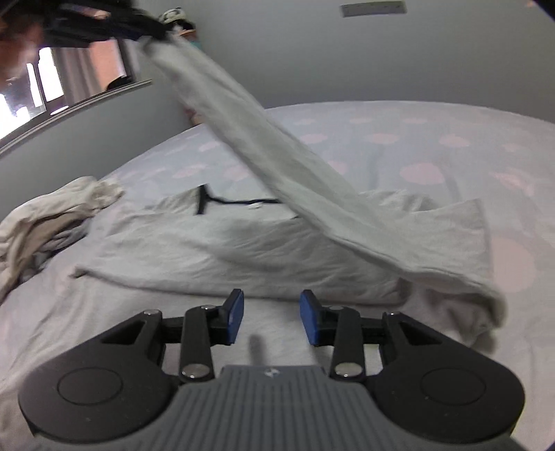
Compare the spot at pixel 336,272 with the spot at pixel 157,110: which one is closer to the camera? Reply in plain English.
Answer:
The spot at pixel 336,272, by the look of it.
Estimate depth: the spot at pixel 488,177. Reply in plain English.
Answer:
Estimated at 26.9 centimetres.
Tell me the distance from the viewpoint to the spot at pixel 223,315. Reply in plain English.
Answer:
It's roughly 9.4 centimetres from the lens.
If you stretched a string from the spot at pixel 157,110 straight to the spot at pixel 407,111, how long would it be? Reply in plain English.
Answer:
Just about 177.9 centimetres.
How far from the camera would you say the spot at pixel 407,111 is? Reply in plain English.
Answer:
62.4 centimetres from the camera.
